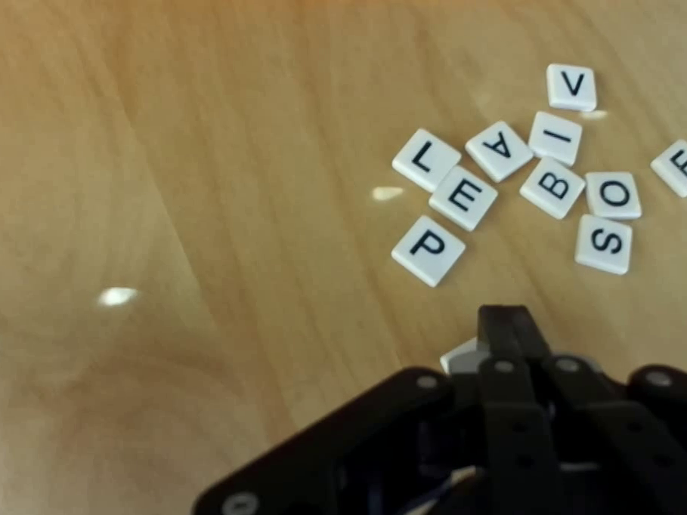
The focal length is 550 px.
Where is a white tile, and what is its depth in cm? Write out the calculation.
Pixel: (428, 157)
Endpoints: (404, 145), (446, 173)
Span in pixels = √((446 - 404)² + (173 - 145)²) = 50 px
True span ≈ 1.8 cm
Depth = focal length · true span / span in pixels = 550 · 1.8 / 50 = 19.8 cm
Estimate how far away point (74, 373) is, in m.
0.163
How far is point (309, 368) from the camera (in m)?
0.172
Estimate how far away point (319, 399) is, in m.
0.169
